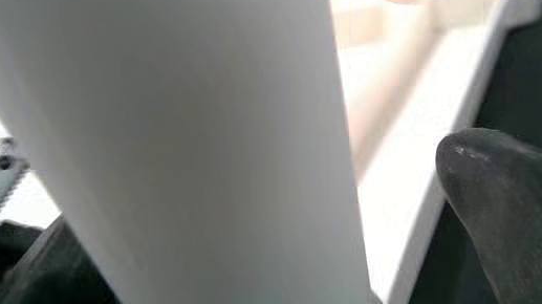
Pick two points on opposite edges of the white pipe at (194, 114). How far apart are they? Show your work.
True size ~ 4.2 cm
Endpoints: (21, 143), (340, 91)
Size in the image = sqrt((340 - 21)**2 + (143 - 91)**2) = 323 px
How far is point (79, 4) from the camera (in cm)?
4.4
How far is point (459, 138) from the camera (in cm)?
8.8
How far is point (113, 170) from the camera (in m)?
0.051
